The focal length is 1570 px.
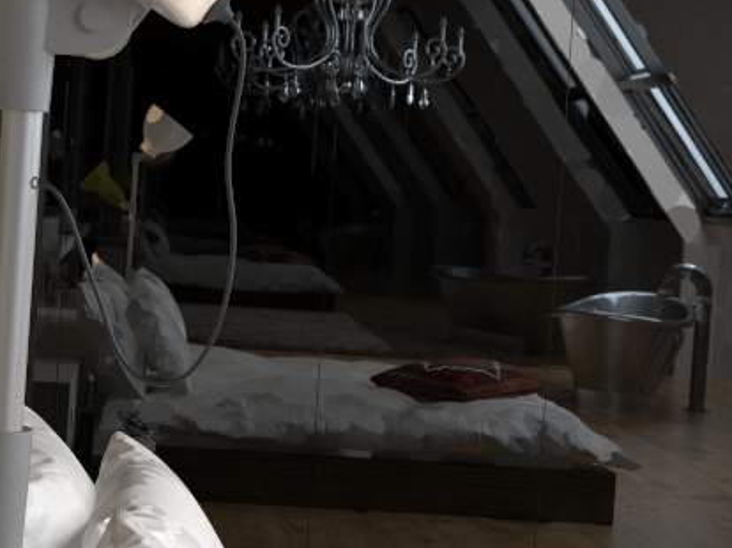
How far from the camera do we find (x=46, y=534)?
2225 mm

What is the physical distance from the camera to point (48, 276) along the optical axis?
4.40 metres

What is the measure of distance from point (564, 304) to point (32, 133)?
12.6 ft

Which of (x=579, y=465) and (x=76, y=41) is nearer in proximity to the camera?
(x=76, y=41)

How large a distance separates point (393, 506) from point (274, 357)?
0.55 meters

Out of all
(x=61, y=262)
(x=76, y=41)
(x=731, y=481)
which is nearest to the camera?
(x=76, y=41)

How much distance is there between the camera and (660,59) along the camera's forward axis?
4.60 meters

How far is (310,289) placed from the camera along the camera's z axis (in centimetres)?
450

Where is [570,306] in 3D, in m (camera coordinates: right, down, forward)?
(0.59, 0.09, 4.61)

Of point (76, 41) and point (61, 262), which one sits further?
point (61, 262)

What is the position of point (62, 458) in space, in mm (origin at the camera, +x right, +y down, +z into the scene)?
(-494, 301, 2535)

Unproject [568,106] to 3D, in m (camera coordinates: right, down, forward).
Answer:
(0.58, -0.48, 4.57)

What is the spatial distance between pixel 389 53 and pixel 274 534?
1.42 meters

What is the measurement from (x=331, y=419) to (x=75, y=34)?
3.72 m

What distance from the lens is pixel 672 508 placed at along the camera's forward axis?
4.69 m

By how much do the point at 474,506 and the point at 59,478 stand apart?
2395mm

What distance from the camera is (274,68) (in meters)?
4.45

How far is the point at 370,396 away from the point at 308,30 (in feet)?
3.49

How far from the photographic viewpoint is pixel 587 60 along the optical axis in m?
4.57

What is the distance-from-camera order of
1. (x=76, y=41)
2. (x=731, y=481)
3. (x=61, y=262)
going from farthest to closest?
1. (x=731, y=481)
2. (x=61, y=262)
3. (x=76, y=41)

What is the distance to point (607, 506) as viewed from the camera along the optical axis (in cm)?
466

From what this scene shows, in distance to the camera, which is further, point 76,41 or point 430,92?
point 430,92

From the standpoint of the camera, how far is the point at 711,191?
4.65 m
